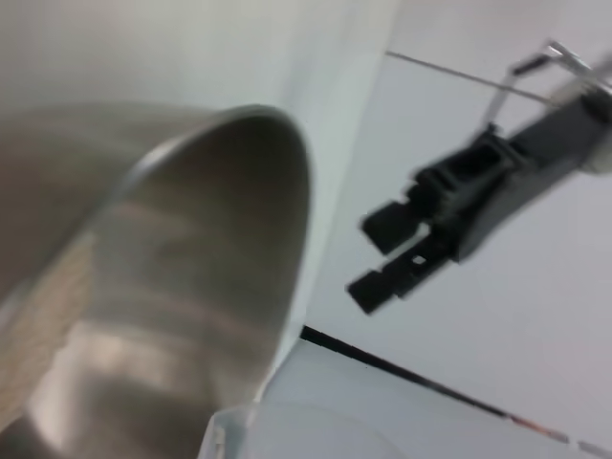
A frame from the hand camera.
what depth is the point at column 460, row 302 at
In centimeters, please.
73
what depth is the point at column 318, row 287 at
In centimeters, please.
81
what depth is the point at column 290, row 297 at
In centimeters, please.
28
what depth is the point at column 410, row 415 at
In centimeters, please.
75
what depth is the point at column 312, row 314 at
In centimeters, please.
83
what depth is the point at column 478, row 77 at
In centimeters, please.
62
